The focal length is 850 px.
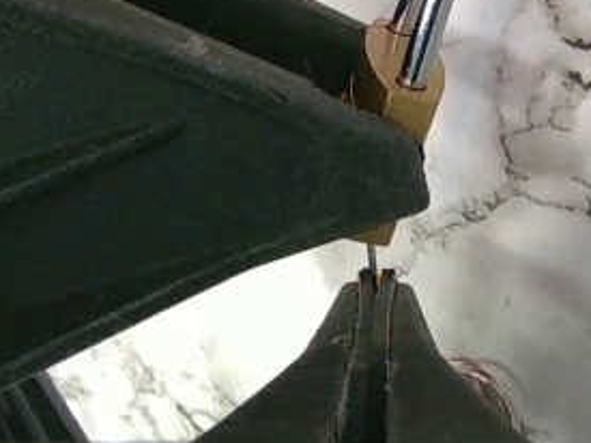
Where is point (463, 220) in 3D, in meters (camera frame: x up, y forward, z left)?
(0.000, 0.182, -0.037)

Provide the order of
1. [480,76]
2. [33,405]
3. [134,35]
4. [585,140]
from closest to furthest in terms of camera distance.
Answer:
1. [134,35]
2. [585,140]
3. [480,76]
4. [33,405]

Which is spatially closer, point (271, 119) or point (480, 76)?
point (271, 119)

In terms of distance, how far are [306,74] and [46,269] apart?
0.162ft

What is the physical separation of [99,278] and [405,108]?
4.9 centimetres

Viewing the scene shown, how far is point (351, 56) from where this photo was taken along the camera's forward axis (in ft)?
0.456

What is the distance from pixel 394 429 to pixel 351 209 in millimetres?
42

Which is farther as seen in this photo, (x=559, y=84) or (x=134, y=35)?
(x=559, y=84)

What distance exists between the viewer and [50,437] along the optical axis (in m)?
0.421

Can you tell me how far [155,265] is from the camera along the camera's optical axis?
12.2 cm

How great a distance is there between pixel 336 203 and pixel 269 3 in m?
0.038

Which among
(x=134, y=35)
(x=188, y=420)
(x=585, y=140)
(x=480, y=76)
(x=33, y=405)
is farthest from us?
(x=33, y=405)

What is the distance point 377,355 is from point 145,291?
3.4 centimetres

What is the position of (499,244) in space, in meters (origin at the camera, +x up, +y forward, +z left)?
(-0.005, 0.173, -0.043)

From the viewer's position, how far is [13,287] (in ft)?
0.405

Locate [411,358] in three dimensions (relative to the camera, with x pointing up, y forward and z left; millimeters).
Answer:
(-17, 107, -15)

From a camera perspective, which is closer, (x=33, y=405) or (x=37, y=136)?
(x=37, y=136)

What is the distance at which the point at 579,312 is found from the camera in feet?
0.517

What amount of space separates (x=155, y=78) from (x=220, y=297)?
0.173 metres

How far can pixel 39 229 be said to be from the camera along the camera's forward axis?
11.8cm

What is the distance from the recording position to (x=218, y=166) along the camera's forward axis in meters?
0.115

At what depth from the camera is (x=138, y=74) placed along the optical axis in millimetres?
107

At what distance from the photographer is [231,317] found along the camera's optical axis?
269 millimetres
